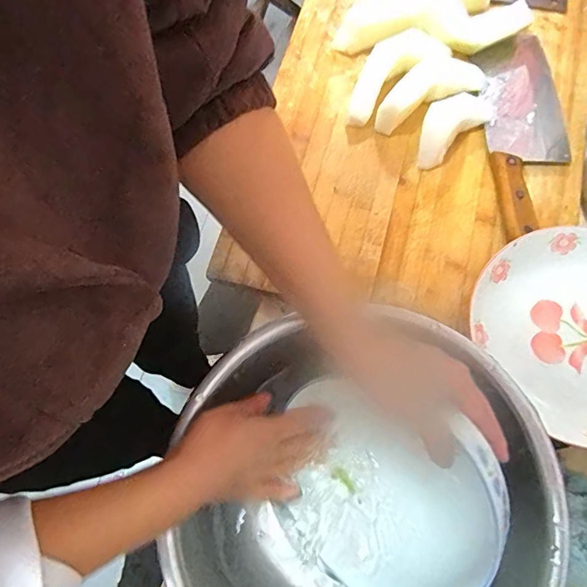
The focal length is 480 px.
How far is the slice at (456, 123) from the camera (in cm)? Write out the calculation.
Endpoints: (417, 167), (489, 103)
Physical size ≈ 10.6 cm
Size in the image = √((489 − 417)² + (167 − 103)²) = 96 px
Depth = focal length × physical size ÷ size in the image = 480 × 10.6 ÷ 96 = 53.0 cm
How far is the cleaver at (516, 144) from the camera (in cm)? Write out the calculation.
Endpoints: (499, 42), (536, 228)
Physical size ≈ 20.9 cm
Size in the image = √((536 − 499)² + (228 − 42)²) = 190 px
Depth = focal length × physical size ÷ size in the image = 480 × 20.9 ÷ 190 = 52.8 cm
